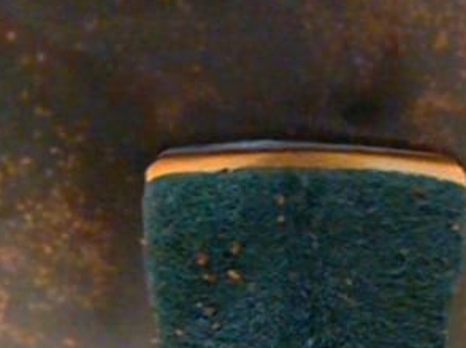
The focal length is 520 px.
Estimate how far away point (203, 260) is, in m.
0.08
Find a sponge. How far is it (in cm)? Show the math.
Pixel: (305, 238)
Endpoints: (159, 322), (446, 322)
Span in pixels = 446 - 159 = 287 px
Actual span: about 4.6 cm
Distance = focal length * actual span / span in pixels = 520 * 4.6 / 287 = 8.3 cm
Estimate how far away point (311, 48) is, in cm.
10.3
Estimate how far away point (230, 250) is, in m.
0.08
